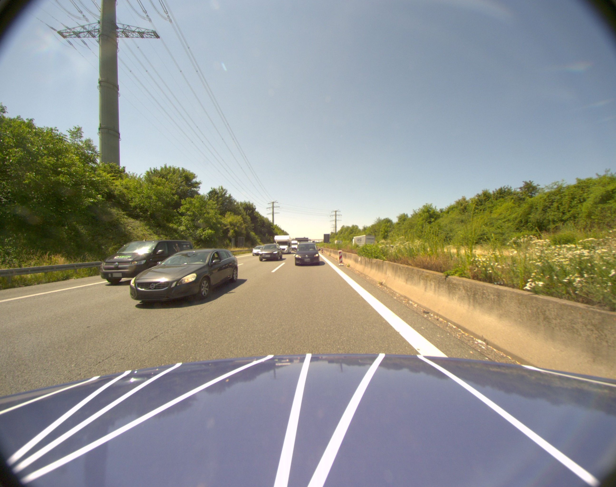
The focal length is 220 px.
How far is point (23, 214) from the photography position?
13.1 metres

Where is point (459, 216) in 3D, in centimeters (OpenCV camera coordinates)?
(2743, -537, 3961)

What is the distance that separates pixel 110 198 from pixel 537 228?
50013 mm

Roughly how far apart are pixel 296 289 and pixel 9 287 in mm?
12402

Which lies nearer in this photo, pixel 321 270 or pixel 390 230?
pixel 321 270

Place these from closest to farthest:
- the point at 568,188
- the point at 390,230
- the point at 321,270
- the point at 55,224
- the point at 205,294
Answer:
the point at 205,294 < the point at 321,270 < the point at 55,224 < the point at 568,188 < the point at 390,230

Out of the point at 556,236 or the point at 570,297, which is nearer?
the point at 570,297

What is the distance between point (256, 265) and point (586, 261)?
55.5ft

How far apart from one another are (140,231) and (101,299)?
20.7 meters

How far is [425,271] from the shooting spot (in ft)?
17.5

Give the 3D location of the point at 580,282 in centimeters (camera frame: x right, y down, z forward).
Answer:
(332, 45, 265)

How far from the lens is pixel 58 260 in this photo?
12.2 meters

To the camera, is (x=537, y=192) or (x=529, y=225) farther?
(x=537, y=192)

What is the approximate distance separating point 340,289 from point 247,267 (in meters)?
9.91

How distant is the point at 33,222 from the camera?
48.9ft

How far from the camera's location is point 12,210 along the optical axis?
42.9ft

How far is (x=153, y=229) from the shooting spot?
26.3m

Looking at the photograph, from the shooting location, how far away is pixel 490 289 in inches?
139

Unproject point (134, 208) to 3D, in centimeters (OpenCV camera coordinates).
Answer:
(-2314, -494, 2869)

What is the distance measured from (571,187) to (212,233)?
44845mm

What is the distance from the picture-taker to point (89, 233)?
695 inches

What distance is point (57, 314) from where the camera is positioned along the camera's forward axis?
567cm

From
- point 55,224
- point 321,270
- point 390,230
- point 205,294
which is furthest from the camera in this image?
point 390,230
